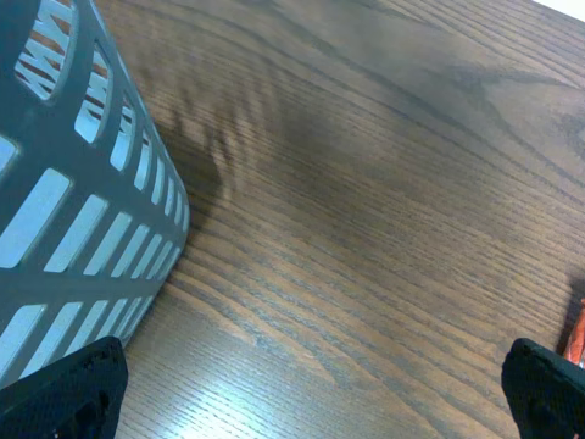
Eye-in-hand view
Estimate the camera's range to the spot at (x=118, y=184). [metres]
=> Around 0.147 metres.
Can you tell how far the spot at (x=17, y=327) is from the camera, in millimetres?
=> Around 123 millimetres.
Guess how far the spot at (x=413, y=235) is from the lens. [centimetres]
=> 28.1 centimetres or so.
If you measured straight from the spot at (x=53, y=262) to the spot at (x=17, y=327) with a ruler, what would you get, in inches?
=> About 0.8 inches, straight-line.
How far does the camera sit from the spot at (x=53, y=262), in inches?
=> Estimated at 5.0 inches.
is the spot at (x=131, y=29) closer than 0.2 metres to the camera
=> no
